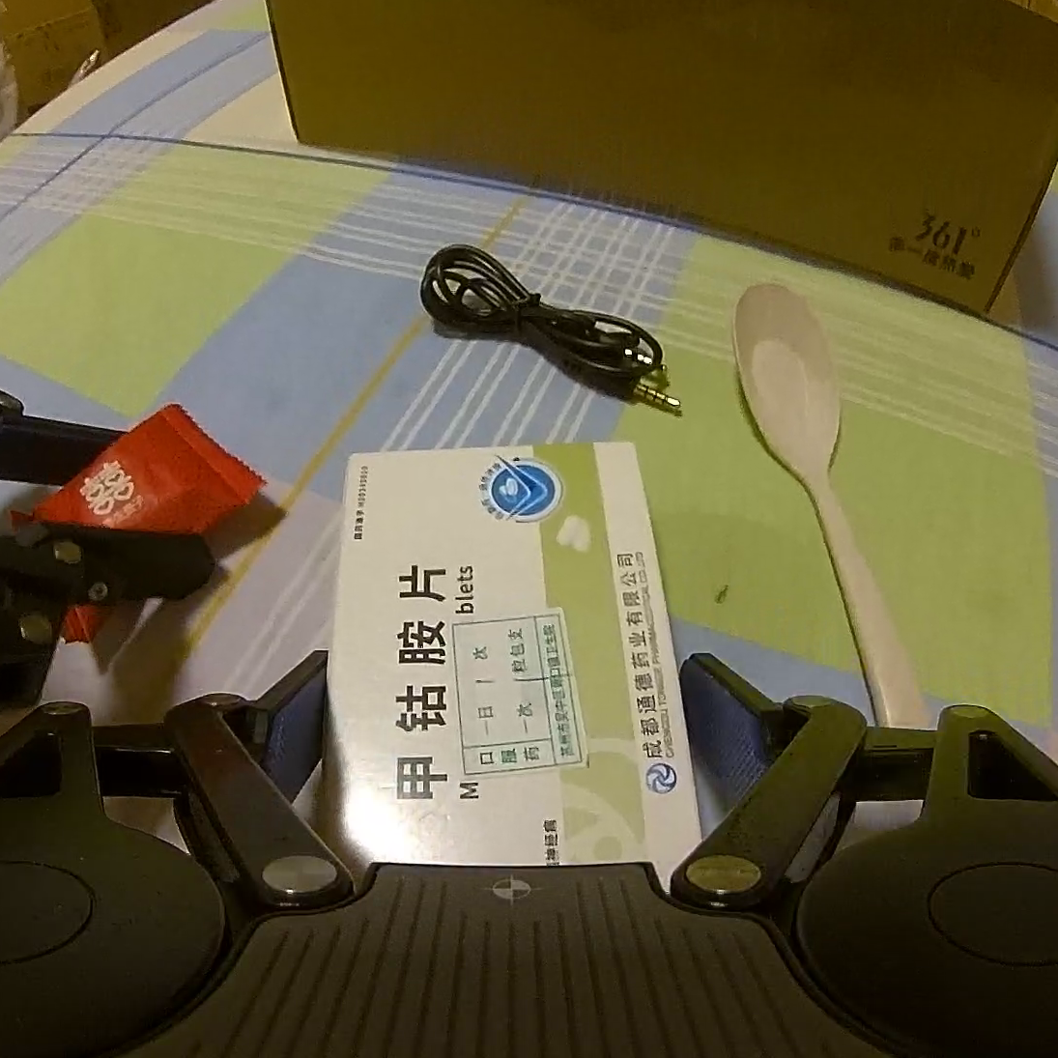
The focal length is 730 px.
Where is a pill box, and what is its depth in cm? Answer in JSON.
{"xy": [503, 627], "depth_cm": 12.4}
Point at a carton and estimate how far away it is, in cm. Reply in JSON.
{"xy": [668, 86], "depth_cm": 23.7}
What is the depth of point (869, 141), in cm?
21.8
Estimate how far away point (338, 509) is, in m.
0.202
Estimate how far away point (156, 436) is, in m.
0.180
